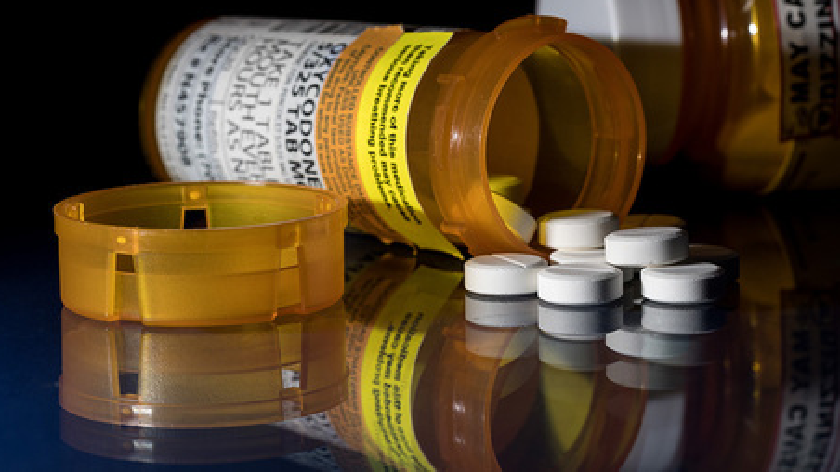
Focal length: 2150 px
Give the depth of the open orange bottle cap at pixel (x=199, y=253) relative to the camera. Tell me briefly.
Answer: Somewhere near 25.4 cm.
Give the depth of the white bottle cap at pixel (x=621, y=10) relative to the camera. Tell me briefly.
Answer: Somewhere near 30.9 cm.
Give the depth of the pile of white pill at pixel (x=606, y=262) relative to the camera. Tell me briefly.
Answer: Somewhere near 27.0 cm.
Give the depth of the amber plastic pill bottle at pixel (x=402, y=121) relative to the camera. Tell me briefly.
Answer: Somewhere near 28.2 cm.
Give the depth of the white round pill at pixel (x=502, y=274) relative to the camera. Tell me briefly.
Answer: Somewhere near 26.6 cm.
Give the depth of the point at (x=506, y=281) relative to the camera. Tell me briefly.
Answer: Somewhere near 26.7 cm.
